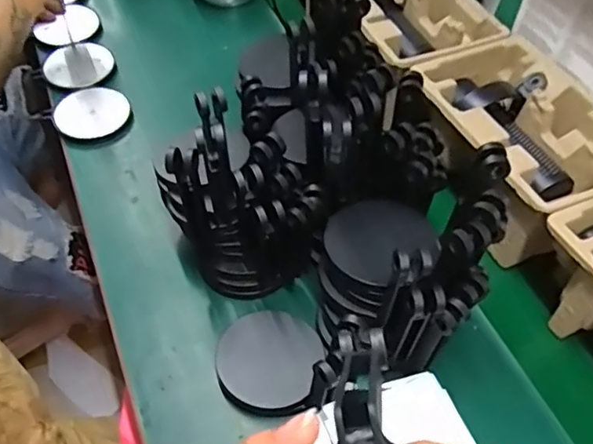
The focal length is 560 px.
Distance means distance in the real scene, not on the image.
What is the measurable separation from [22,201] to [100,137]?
28.4 centimetres

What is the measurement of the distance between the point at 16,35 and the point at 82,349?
2.556 feet

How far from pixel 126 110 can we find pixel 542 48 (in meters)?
0.499

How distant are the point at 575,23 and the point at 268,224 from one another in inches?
16.02

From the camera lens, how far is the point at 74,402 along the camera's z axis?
47.43 inches

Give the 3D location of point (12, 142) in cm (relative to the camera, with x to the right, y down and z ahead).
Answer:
(-53.4, -14.8, 103.4)

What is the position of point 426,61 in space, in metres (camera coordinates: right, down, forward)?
(0.135, -0.168, 0.655)

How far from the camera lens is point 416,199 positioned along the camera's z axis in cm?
55.8

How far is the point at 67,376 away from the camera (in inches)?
47.59

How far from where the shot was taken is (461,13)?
74.0 centimetres

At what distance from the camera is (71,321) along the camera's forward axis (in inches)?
48.09

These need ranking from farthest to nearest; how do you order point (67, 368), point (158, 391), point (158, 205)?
point (67, 368) > point (158, 205) > point (158, 391)

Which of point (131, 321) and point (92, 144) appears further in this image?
point (92, 144)

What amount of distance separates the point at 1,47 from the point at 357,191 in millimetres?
493

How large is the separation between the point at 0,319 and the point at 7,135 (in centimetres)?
39.8

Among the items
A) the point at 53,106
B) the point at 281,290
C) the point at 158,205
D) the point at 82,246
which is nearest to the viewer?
the point at 281,290

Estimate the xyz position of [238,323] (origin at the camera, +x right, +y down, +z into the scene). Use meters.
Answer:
(-0.057, 0.099, 0.533)

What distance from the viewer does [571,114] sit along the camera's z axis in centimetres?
63.9

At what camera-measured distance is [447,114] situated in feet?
2.074

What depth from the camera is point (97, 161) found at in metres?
0.692

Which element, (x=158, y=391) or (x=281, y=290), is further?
(x=281, y=290)

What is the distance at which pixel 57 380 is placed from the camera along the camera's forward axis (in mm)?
1202

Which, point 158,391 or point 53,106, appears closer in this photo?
point 158,391
